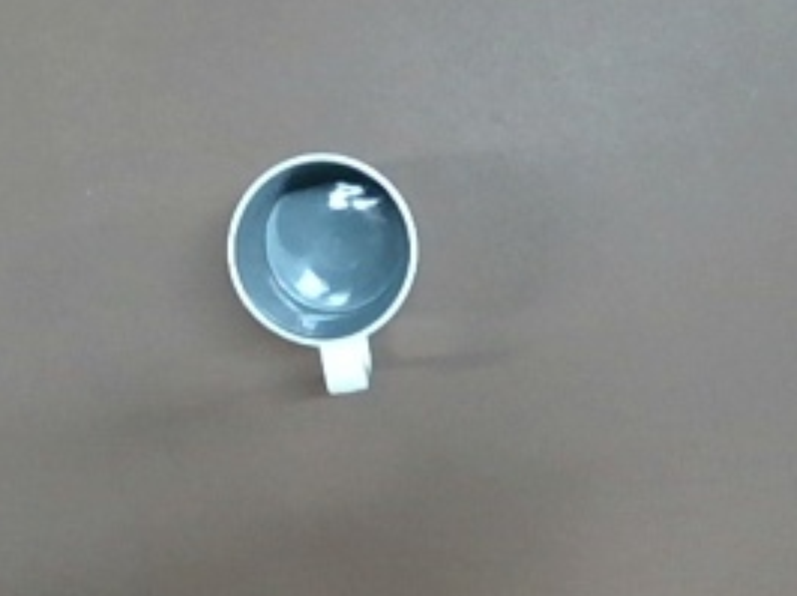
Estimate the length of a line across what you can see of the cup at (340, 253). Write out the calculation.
Real size ≈ 8.8 cm
Endpoints: (268, 324), (399, 197)
Size in pixels = sqrt((399 - 268)^2 + (324 - 197)^2) = 182 px
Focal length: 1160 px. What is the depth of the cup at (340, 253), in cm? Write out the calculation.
Depth = focal length * real size / size in pixels = 1160 * 8.8 / 182 = 56.1 cm
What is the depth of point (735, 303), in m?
0.598
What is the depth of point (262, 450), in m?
0.612
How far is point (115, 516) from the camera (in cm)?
61.7
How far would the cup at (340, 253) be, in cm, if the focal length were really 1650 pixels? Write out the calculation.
Depth = focal length * real size / size in pixels = 1650 * 8.8 / 182 = 79.8 cm
